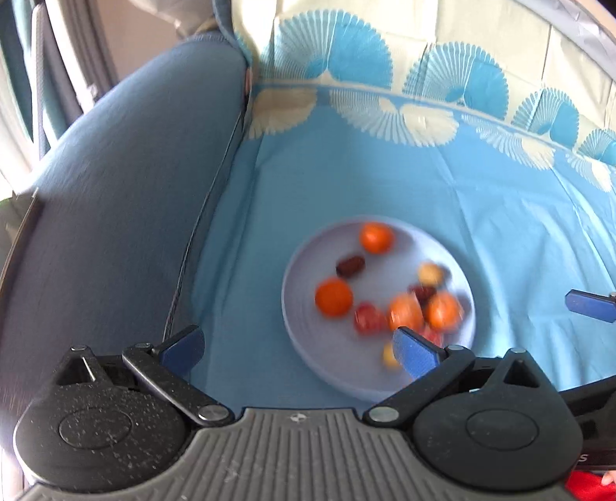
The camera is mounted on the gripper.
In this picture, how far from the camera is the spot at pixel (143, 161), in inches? 8.8
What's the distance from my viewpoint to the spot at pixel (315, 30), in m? 0.424
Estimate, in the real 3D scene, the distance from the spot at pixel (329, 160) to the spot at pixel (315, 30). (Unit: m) 0.273
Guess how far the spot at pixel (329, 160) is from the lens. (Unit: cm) 41.8
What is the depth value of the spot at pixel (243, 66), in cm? 44.3
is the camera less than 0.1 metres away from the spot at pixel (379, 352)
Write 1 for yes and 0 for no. 0
